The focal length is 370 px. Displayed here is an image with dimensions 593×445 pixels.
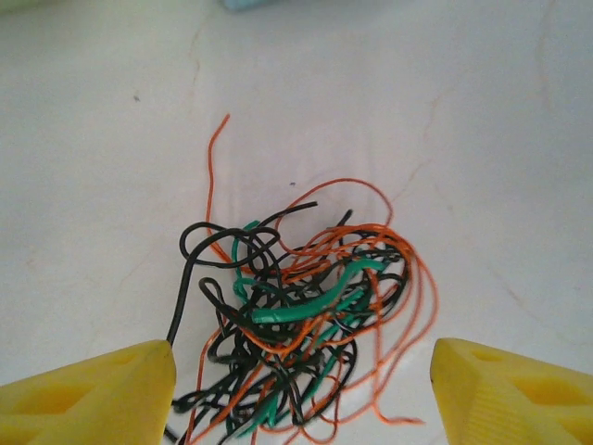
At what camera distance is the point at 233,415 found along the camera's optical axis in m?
0.176

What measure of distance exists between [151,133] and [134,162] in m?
0.020

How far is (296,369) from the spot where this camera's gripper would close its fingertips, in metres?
0.084

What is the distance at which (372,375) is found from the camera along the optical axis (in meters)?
0.217

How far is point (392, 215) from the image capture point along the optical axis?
238 millimetres

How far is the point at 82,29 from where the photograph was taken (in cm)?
21.0

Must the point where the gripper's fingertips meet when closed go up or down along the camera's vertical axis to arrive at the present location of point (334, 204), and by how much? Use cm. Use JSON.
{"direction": "up", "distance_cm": 4.6}

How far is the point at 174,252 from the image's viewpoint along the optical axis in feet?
0.663

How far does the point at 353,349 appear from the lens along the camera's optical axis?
21.2 cm

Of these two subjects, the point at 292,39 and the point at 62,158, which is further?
the point at 292,39

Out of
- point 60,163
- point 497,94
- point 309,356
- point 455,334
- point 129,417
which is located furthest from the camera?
point 497,94

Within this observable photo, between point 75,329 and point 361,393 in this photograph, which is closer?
point 75,329

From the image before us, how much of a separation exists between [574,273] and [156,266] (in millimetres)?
291

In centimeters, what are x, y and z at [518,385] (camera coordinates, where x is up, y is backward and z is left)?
(-3.2, -7.0, -4.3)

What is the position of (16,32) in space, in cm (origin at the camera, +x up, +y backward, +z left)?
(10.5, -20.1, 15.6)

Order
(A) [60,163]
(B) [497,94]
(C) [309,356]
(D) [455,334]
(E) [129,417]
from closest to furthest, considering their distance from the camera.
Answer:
1. (E) [129,417]
2. (C) [309,356]
3. (A) [60,163]
4. (D) [455,334]
5. (B) [497,94]

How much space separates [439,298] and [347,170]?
103 mm

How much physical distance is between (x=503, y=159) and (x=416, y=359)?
0.521 ft

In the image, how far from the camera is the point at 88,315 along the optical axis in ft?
0.613

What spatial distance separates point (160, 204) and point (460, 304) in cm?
19.8

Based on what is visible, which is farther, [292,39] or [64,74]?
[292,39]

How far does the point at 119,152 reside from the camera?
204 mm

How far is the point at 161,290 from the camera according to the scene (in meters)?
0.197

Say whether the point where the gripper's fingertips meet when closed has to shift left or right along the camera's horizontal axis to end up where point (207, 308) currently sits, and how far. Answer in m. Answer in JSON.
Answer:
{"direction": "left", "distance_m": 0.051}

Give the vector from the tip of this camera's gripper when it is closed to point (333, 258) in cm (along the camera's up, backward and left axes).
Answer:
(1.4, -11.8, -1.9)

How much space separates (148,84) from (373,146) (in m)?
0.145

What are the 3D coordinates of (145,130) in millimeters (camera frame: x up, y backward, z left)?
(53, -210, 87)
